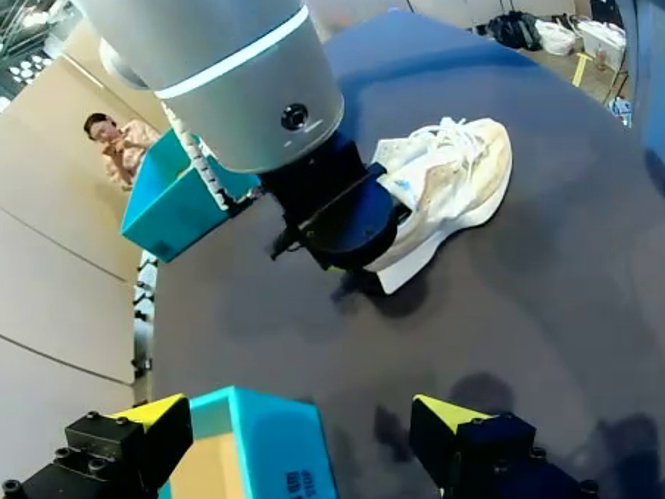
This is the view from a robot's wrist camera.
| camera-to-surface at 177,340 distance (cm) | 50.4 |
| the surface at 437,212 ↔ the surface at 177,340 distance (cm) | 48.4 |
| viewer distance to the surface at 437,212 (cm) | 33.0 |
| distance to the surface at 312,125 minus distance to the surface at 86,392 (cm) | -98.9 |
